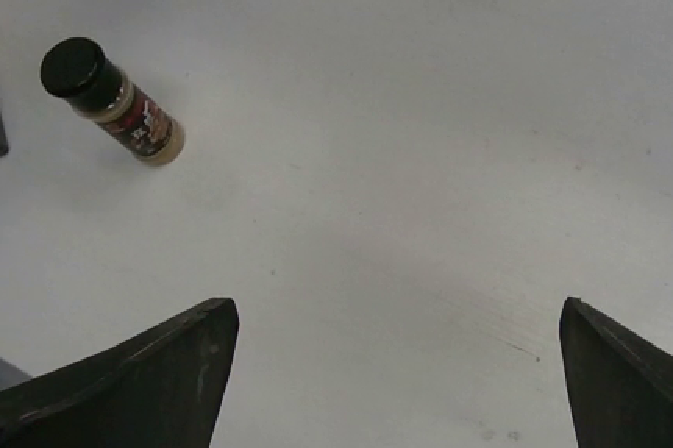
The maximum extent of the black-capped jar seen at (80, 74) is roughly 106 mm.
